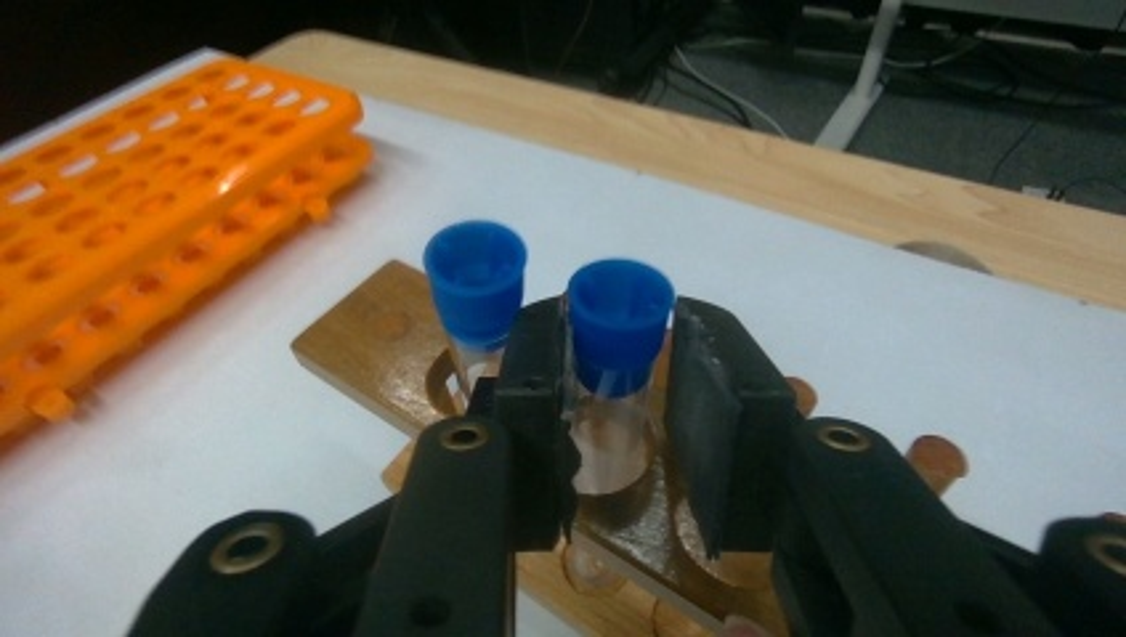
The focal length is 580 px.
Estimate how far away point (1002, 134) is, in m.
1.363
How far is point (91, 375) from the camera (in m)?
0.246
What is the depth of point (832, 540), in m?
0.057
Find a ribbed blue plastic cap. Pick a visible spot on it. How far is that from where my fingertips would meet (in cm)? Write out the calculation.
Where the fingertips would meet: pixel (607, 351), depth ≈ 11.2 cm
Ribbed blue plastic cap: pixel (474, 258), depth ≈ 9.4 cm
Forward = object depth - fingertip depth = 9.4 - 11.2 = -1.8 cm
Right of the fingertips ≈ -2.3 cm
Down from the fingertips ≈ -1.6 cm
Distance = √(forward² + right² + down²) = √((-1.8)² + (-2.3)² + (-1.6)²) = 3.3 cm
